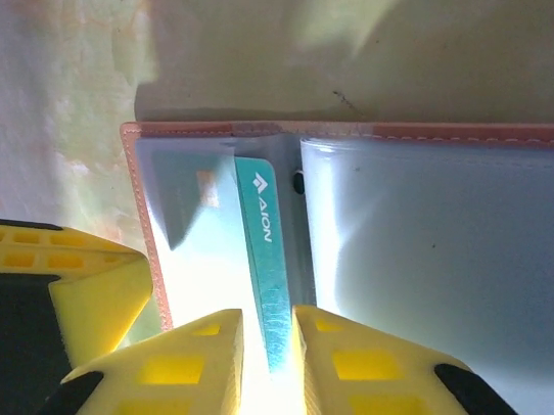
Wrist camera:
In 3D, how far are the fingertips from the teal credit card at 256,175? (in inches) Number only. 1.4
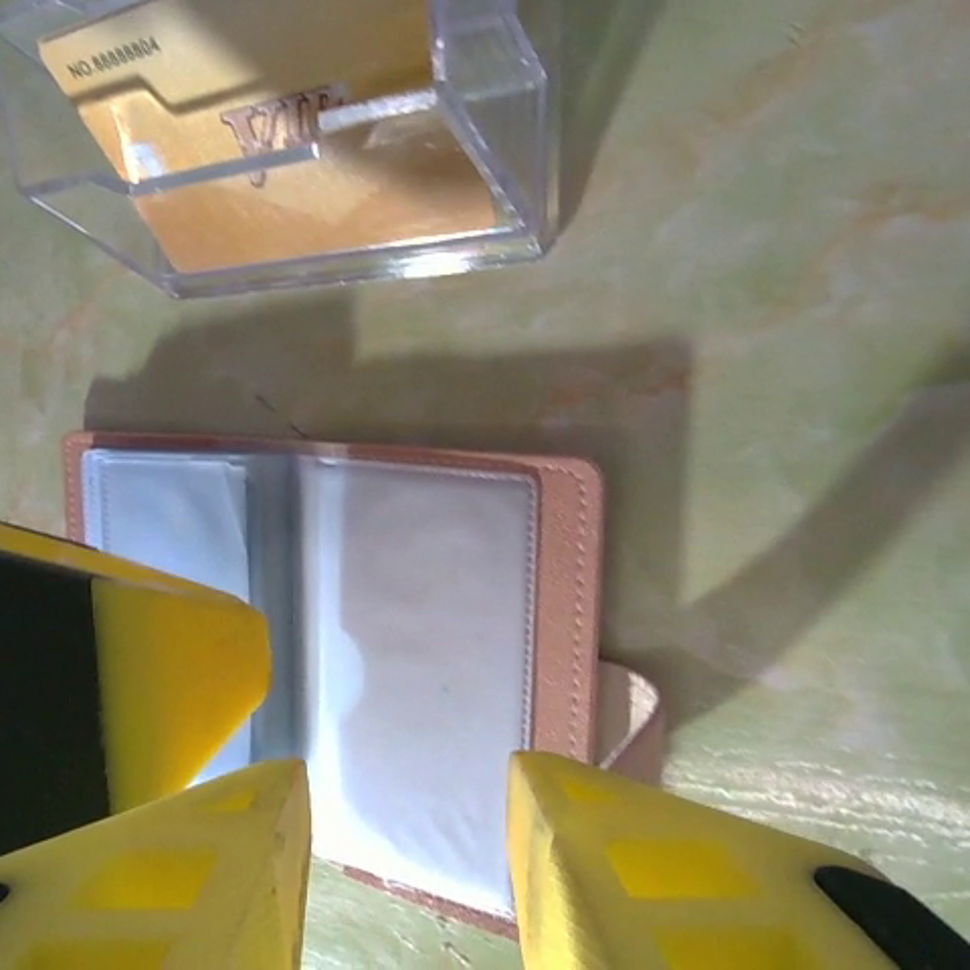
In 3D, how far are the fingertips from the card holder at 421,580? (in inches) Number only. 3.0
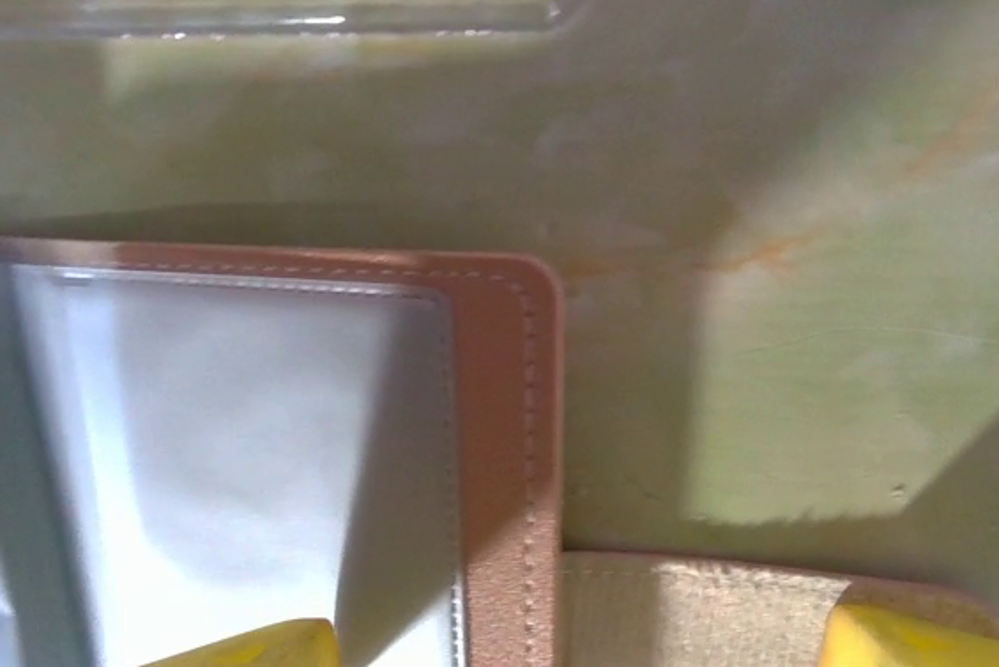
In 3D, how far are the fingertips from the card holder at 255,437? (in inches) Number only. 2.1
